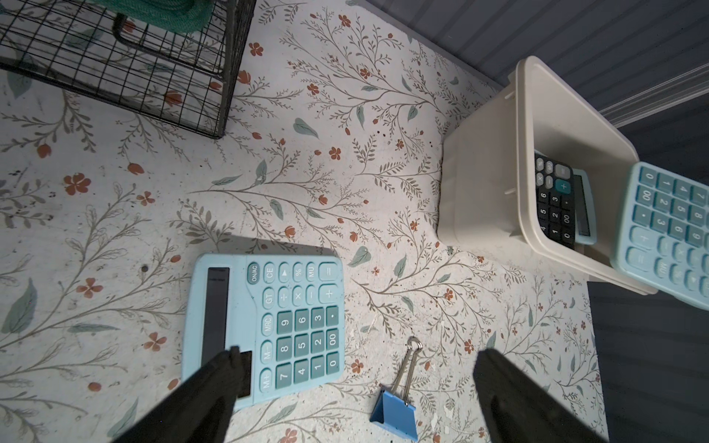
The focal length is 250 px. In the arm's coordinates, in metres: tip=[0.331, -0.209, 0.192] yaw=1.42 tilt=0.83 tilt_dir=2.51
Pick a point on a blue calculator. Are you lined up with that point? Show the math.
Blue calculator: at (264, 303)
Where the gripper would land if it went straight down: (277, 319)
Gap right in the picture ≈ -0.013 m
Gap up in the picture ≈ 0.014 m
Picture right, in the arm's axes = (cos(yaw), sin(yaw)) = (cos(1.42), sin(1.42)) = (0.150, 0.989)
Picture up, in the arm's axes = (-sin(yaw), cos(yaw)) = (-0.989, 0.150)
Move = gap right × picture right + gap up × picture up = -0.013 × (0.150, 0.989) + 0.014 × (-0.989, 0.150) = (-0.016, -0.011) m
Target = tip + move = (0.331, -0.209) + (-0.016, -0.011) = (0.315, -0.220) m
Distance to move = √((-0.016)² + (-0.011)²) = 0.019 m
Lined up (within 0.02 m)? 0.019 < 0.02, so yes
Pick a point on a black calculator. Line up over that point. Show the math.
Black calculator: at (555, 200)
Where the gripper would land if it went straight down: (277, 319)
Gap right in the picture ≈ 0.325 m
Gap up in the picture ≈ 0.126 m
Picture right, in the arm's axes = (cos(yaw), sin(yaw)) = (cos(1.42), sin(1.42)) = (0.150, 0.989)
Picture up, in the arm's axes = (-sin(yaw), cos(yaw)) = (-0.989, 0.150)
Move = gap right × picture right + gap up × picture up = 0.325 × (0.150, 0.989) + 0.126 × (-0.989, 0.150) = (-0.076, 0.340) m
Target = tip + move = (0.331, -0.209) + (-0.076, 0.340) = (0.255, 0.131) m
Distance to move = √((-0.076)² + 0.340²) = 0.348 m
Lined up before moving (within 0.02 m)? 0.348 ≥ 0.02, so no
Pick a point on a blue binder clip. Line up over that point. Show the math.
Blue binder clip: at (392, 414)
Where the gripper would land if it went straight down: (277, 319)
Gap right in the picture ≈ 0.128 m
Gap up in the picture ≈ -0.098 m
Picture right, in the arm's axes = (cos(yaw), sin(yaw)) = (cos(1.42), sin(1.42)) = (0.150, 0.989)
Picture up, in the arm's axes = (-sin(yaw), cos(yaw)) = (-0.989, 0.150)
Move = gap right × picture right + gap up × picture up = 0.128 × (0.150, 0.989) + (-0.098) × (-0.989, 0.150) = (0.116, 0.112) m
Target = tip + move = (0.331, -0.209) + (0.116, 0.112) = (0.447, -0.097) m
Distance to move = √(0.116² + 0.112²) = 0.161 m
Lined up before moving (within 0.02 m)? 0.161 ≥ 0.02, so no
